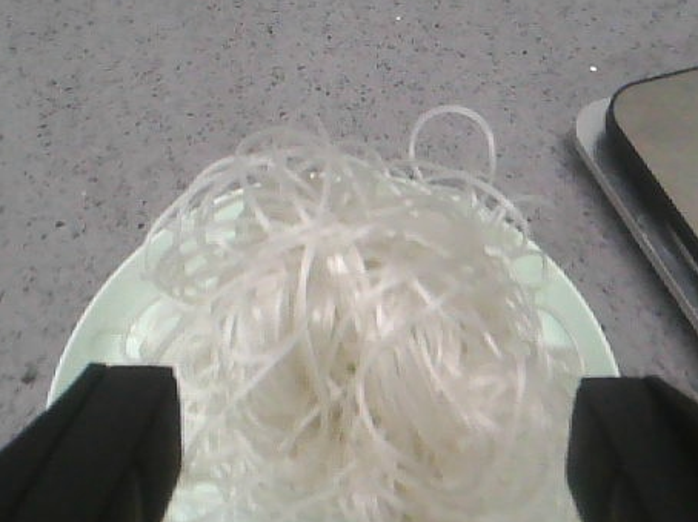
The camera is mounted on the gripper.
(1) What is the distance between the camera and the point at (279, 85), in inches?
Solution: 14.0 in or so.
(2) Could you work out the distance between the point at (343, 350) and the point at (626, 482), in inches?
Solution: 4.2 in or so.
(3) closest to cam between the point at (343, 350) and the point at (59, 254)?
Solution: It looks like the point at (343, 350) is nearer.
(4) How far back from the lens is the point at (648, 344), in inches?
Solution: Roughly 10.9 in.
(5) How far away from the viewer does the point at (182, 95) sit, in inches?
Solution: Maybe 13.8 in.
(6) How far away from the viewer does the point at (626, 482) sit, in inches?
Solution: Estimated at 3.4 in.
